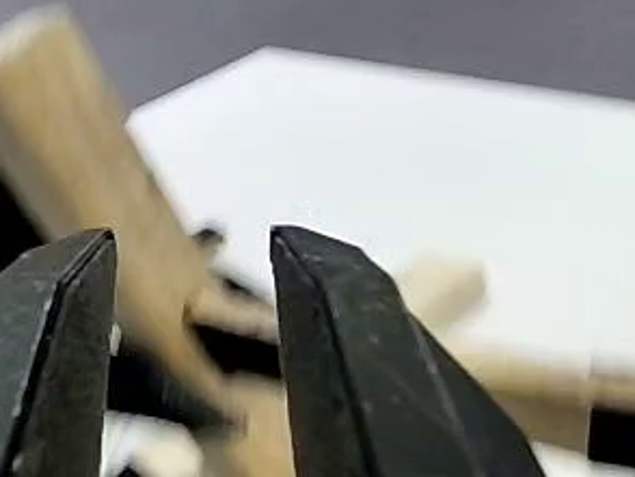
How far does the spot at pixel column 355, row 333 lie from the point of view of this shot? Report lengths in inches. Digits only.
2.8
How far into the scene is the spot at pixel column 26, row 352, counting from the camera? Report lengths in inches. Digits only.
2.5
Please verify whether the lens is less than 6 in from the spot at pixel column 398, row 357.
Yes.
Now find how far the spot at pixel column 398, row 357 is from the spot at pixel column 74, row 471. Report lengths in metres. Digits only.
0.037
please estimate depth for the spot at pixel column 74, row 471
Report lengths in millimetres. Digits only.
69
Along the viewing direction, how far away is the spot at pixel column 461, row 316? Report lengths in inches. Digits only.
15.5
